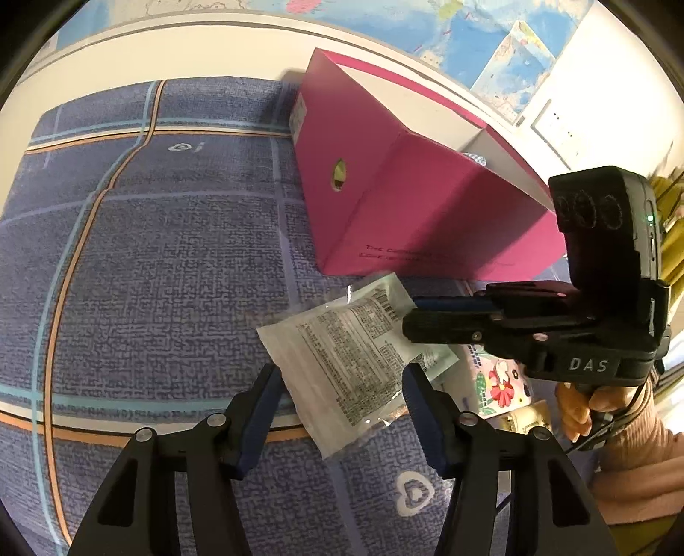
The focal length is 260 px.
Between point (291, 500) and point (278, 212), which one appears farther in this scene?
point (278, 212)

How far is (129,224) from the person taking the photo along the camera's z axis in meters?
0.131

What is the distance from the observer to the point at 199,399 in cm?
10.2

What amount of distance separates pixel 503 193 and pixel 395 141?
7.9cm

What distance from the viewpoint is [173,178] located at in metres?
0.166

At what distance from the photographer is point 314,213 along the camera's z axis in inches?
6.93

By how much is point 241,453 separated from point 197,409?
0.174ft

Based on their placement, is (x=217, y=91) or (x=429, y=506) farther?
(x=217, y=91)

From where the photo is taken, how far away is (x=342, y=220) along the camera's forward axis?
0.442 feet

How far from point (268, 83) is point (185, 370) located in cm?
31.1

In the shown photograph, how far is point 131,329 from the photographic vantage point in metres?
0.104

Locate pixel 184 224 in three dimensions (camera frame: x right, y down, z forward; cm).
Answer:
(-10.6, -5.0, 14.8)

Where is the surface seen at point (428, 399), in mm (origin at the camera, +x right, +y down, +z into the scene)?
(30, 35, 84)

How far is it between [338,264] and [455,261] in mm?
94

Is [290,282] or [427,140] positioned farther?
[290,282]

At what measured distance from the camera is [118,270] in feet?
0.376

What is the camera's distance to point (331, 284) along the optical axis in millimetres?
165
